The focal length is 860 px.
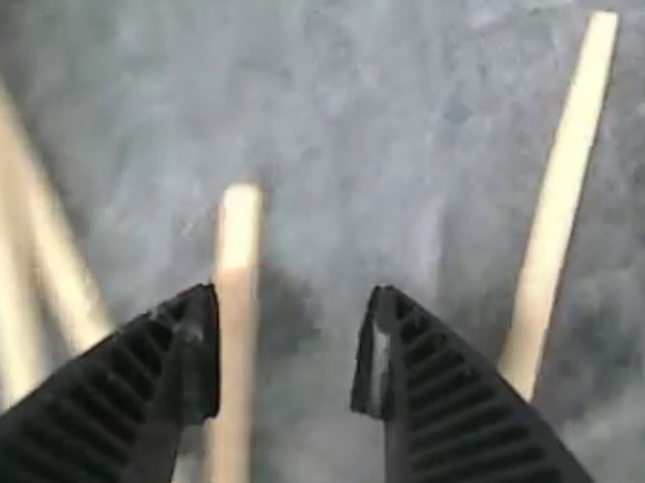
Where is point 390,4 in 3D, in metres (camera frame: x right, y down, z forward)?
(0.011, -0.037, 0.133)

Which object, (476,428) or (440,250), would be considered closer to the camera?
(476,428)

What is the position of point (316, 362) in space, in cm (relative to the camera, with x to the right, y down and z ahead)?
(-0.1, 1.9, 14.1)

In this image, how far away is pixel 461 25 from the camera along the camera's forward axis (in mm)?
135

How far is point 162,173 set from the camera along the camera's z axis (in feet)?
0.439

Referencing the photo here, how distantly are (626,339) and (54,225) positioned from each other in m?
0.094

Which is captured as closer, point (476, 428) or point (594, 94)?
point (476, 428)

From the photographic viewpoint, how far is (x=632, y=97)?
139 mm

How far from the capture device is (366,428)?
5.64 inches

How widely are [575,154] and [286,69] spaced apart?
48 millimetres

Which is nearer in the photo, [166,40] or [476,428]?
[476,428]

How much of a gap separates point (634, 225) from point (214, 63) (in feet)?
0.238

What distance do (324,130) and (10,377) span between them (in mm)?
62

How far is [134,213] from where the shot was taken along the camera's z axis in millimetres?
134

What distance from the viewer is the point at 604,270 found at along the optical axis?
14.2 cm

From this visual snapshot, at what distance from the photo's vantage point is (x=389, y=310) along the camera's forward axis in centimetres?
12.0

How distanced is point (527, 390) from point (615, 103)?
0.048 m

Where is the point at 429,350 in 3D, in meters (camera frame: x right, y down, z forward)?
(0.014, 0.014, 0.115)

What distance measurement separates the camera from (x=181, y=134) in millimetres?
133

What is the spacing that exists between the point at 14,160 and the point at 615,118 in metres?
0.095

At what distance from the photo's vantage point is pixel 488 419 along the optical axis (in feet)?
0.339
